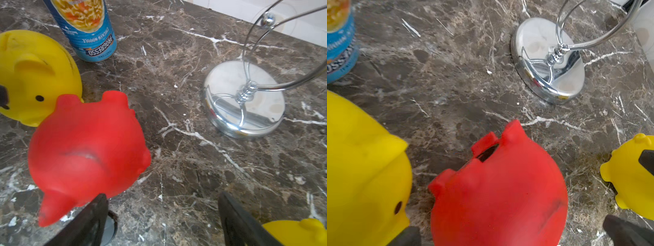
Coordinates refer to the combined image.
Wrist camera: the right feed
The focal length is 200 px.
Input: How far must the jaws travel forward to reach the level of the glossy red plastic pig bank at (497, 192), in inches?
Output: Around 1.4 inches
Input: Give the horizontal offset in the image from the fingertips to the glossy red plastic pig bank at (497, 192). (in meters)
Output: 0.012 meters to the left
